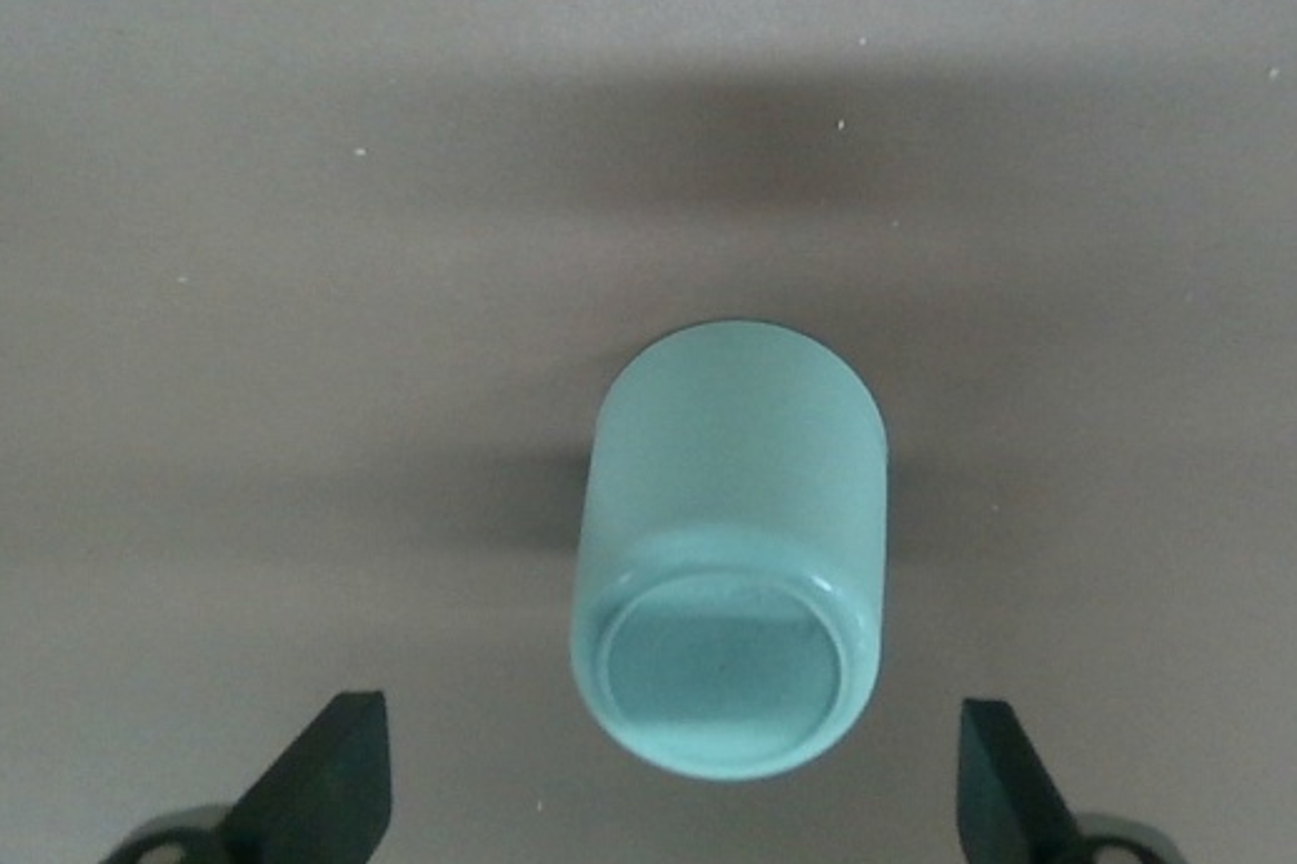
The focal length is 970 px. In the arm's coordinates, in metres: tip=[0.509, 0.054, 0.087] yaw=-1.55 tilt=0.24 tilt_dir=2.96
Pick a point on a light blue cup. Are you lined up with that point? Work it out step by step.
Light blue cup: pixel (732, 539)
Spot straight below the gripper: (690, 678)
Offset right in the image ≈ 0.009 m
Offset up in the image ≈ 0.028 m
Image right, in the arm's axes = (cos(yaw), sin(yaw)) = (cos(-1.55), sin(-1.55)) = (0.021, -1.000)
Image up, in the arm's axes = (-sin(yaw), cos(yaw)) = (1.000, 0.021)
Move = offset right × image right + offset up × image up = 0.009 × (0.021, -1.000) + 0.028 × (1.000, 0.021) = (0.028, -0.008) m
Goal = tip + move = (0.509, 0.054) + (0.028, -0.008) = (0.537, 0.046) m
Distance to move = √(0.028² + (-0.008)²) = 0.029 m
Lined up (within 0.02 m)? 0.029 ≥ 0.02, so no
